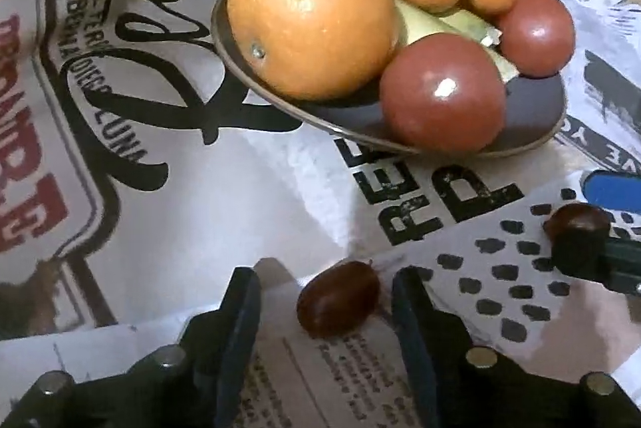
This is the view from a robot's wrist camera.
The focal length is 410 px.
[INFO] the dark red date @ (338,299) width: 28 mm
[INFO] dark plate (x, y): (534,120)
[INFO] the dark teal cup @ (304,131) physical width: not in this picture
